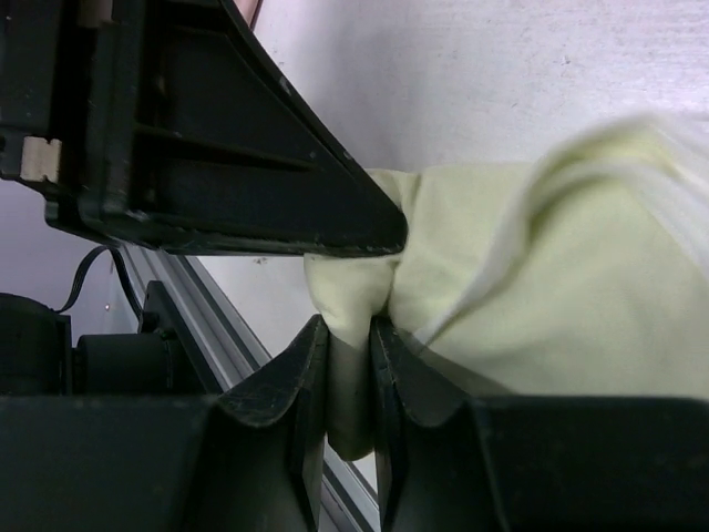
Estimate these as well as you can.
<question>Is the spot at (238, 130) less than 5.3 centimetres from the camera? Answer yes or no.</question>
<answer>No</answer>
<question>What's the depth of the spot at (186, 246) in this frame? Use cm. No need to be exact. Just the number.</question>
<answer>14</answer>
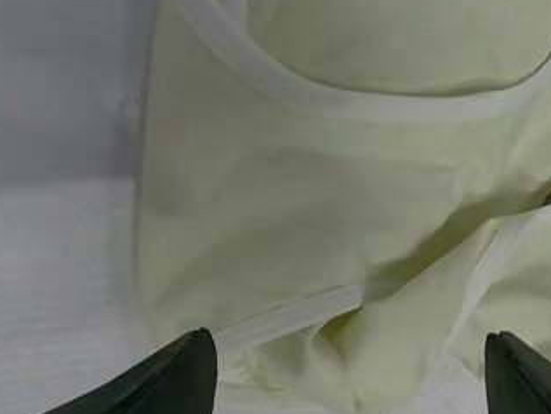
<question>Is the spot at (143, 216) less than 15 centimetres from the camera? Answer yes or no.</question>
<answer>No</answer>
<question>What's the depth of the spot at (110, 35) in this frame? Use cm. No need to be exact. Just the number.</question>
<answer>16</answer>
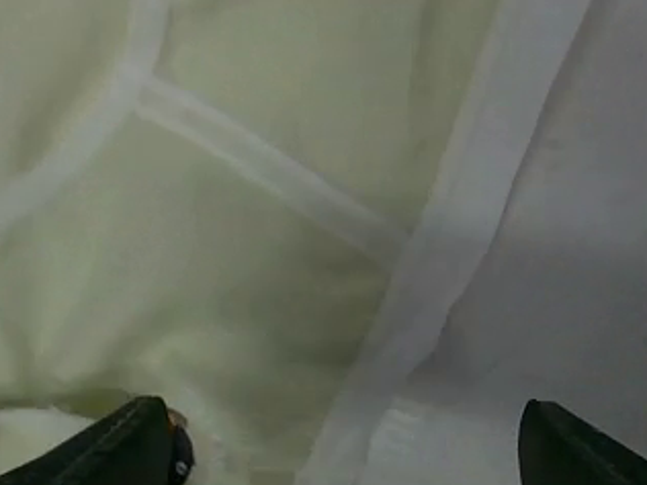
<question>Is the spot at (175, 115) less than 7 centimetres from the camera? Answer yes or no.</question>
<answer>No</answer>
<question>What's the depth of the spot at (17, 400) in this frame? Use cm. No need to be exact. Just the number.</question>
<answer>20</answer>
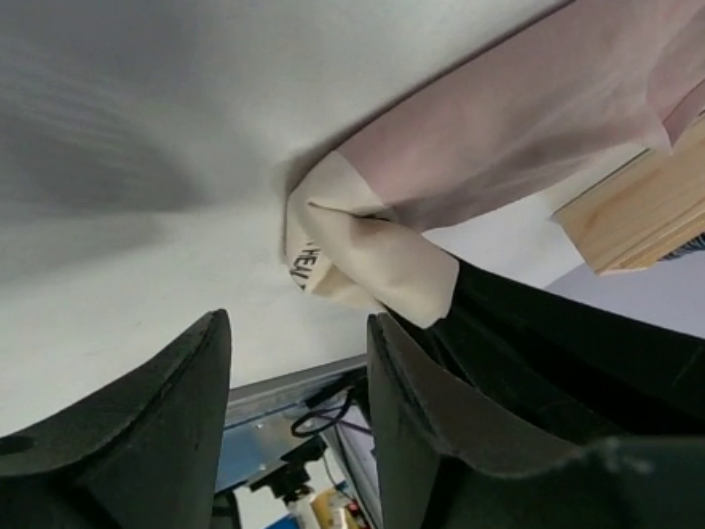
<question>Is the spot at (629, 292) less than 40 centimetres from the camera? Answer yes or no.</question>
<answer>No</answer>
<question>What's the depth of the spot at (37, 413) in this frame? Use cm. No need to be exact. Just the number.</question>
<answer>24</answer>
